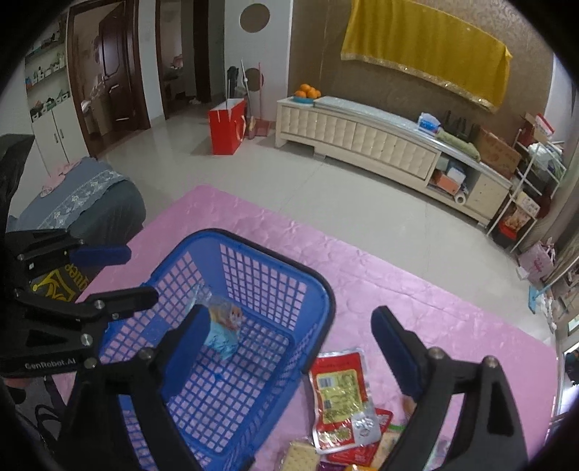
- distance from camera to the blue plastic basket seen at <250, 247>: 22.2 cm
- distance camera to the surface at <446, 206>: 122.2 cm
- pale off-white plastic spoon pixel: Not visible
- the surface at <398, 153> distance to camera: 115.1 cm
- red-and-yellow packet visible: Yes
